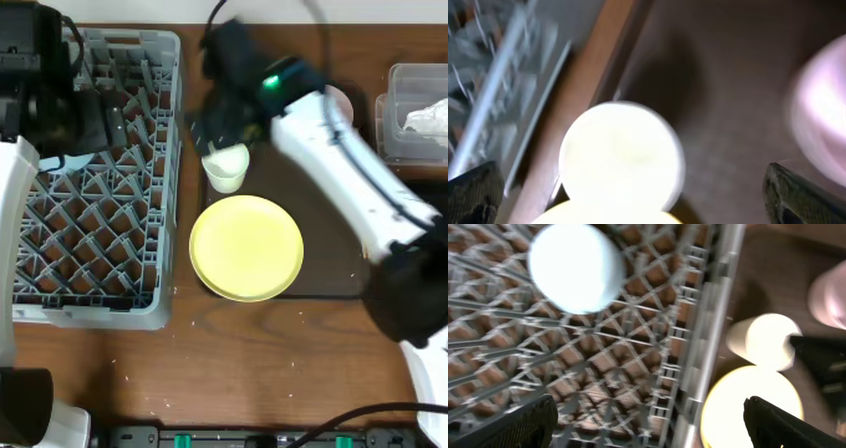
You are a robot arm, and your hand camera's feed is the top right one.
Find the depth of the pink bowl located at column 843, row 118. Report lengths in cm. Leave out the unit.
22.1
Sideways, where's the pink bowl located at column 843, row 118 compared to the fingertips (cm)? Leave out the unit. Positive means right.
18.0
